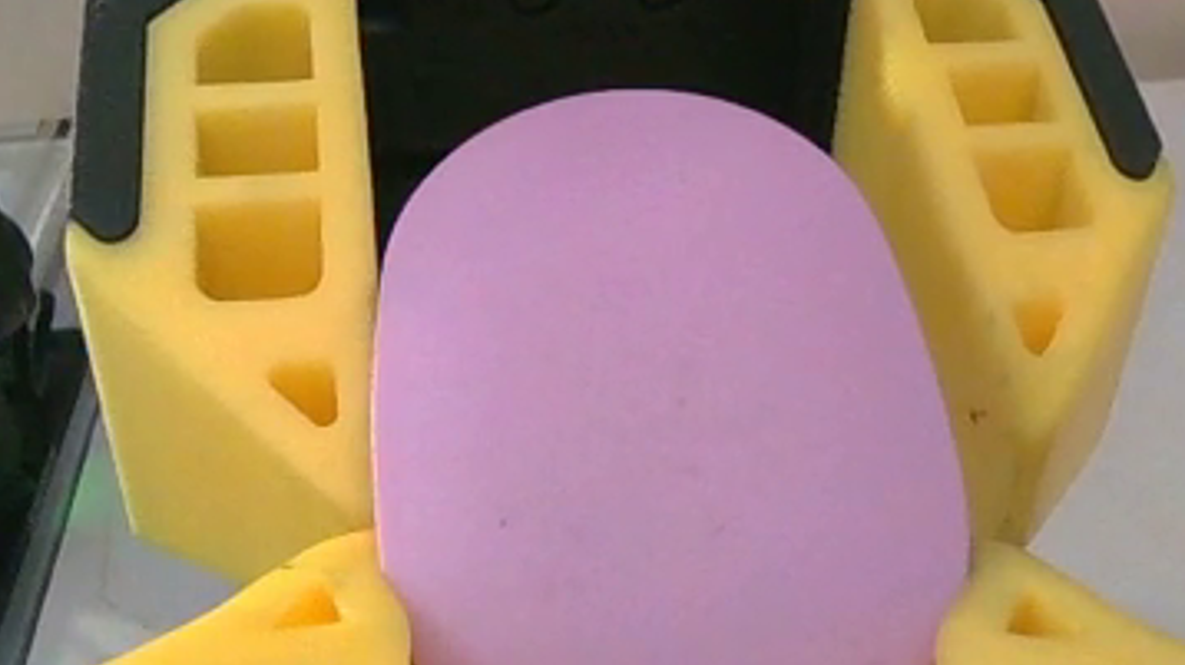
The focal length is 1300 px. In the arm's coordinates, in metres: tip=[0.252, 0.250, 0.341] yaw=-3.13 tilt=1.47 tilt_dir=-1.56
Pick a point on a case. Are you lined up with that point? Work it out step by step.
Case: at (657, 428)
Spot straight below the gripper: (684, 628)
Error right in the picture ≈ -0.002 m
Error up in the picture ≈ 0.002 m
Picture right, in the arm's axes = (cos(yaw), sin(yaw)) = (cos(-3.13), sin(-3.13)) = (-1.000, -0.012)
Picture up, in the arm's axes = (-sin(yaw), cos(yaw)) = (0.012, -1.000)
Move = error right × picture right + error up × picture up = -0.002 × (-1.000, -0.012) + 0.002 × (0.012, -1.000) = (0.002, -0.002) m
New position = tip + move = (0.252, 0.250) + (0.002, -0.002) = (0.254, 0.248) m
Distance to move = √(0.002² + (-0.002)²) = 0.003 m
Lined up (within 0.02 m)? 0.003 < 0.02, so yes
